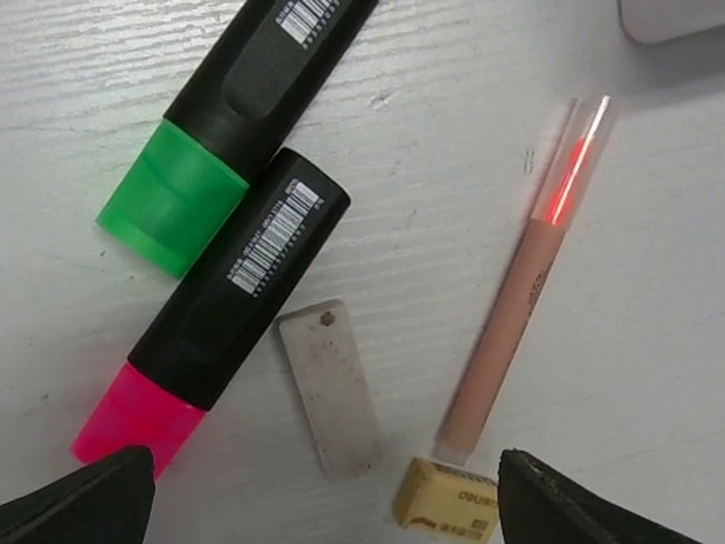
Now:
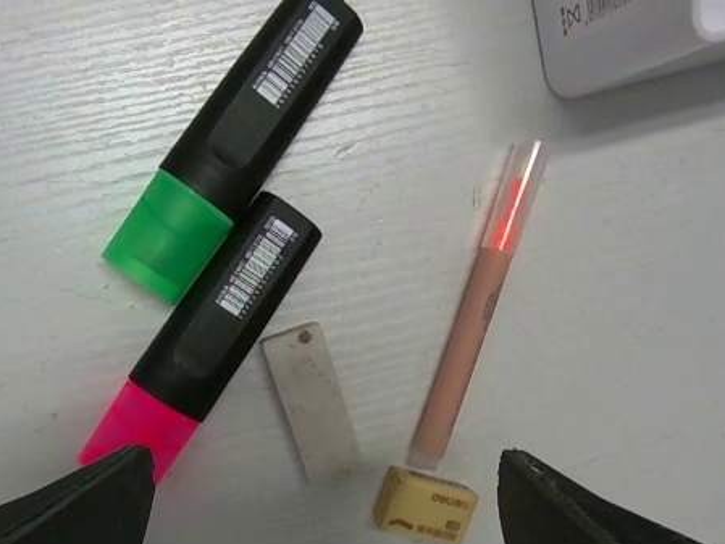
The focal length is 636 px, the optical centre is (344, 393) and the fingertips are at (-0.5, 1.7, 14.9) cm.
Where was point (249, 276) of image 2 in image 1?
[266, 249]
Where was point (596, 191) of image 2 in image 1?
[667, 156]
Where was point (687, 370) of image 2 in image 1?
out of view
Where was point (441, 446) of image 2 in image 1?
[472, 439]
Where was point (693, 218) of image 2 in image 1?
out of view
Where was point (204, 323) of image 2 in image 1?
[213, 302]
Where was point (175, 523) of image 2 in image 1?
[177, 514]
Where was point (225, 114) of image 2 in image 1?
[243, 53]
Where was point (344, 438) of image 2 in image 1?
[366, 429]
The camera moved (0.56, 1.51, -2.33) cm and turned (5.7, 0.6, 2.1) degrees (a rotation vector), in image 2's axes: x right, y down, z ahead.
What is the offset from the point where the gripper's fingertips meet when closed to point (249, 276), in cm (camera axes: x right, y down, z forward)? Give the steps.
Match in image 1: (266, 249)
Lens distortion: small
With the camera's turn undone = (266, 249) rotated by (-5.7, -0.6, -2.1) degrees = (257, 317)
Shift in y = 317 - 276 = 41 px
Pixels from centre = 317 - 393 = -76 px
Depth = (focal length · move down - pixels from centre · move ahead) / shift = (636 · 1.51 - (-76) · (-2.33)) / 41 = (960.36 - 177.08) / 41 = 783.28 / 41 = 19.1 cm
Right of the camera = (x - centre x) · depth / focal length = (249 - 344) · 19.1 / 636 = -2.9 cm
Down from the camera = (y - centre y) · depth / focal length = (276 - 393) · 19.1 / 636 = -3.5 cm
Offset = (right, down, depth) - fingertips = (-2.9, -3.5, 19.1) - (-0.5, 1.7, 14.9) = (-2.4, -5.2, 4.2) cm
Between the fingers? no
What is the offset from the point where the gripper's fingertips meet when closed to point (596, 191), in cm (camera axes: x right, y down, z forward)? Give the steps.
Match in image 1: (667, 156)
Lens distortion: small
With the camera's turn undone = (667, 156) rotated by (-5.7, -0.6, -2.1) degrees = (641, 216)
Shift in x = 641 - 596 = 45 px
Pixels from centre = 641 - 344 = 297 px
Depth = (focal length · move right - pixels from centre · move ahead) / shift = (636 · 0.56 - 297 · (-2.33)) / 45 = (356.16 - (-692.01)) / 45 = 1048.17 / 45 = 23.3 cm
Right of the camera = (x - centre x) · depth / focal length = (596 - 344) · 23.3 / 636 = 9.2 cm
Down from the camera = (y - centre y) · depth / focal length = (191 - 393) · 23.3 / 636 = -7.4 cm
Offset = (right, down, depth) - fingertips = (9.2, -7.4, 23.3) - (-0.5, 1.7, 14.9) = (9.7, -9.1, 8.4) cm
Between the fingers? no
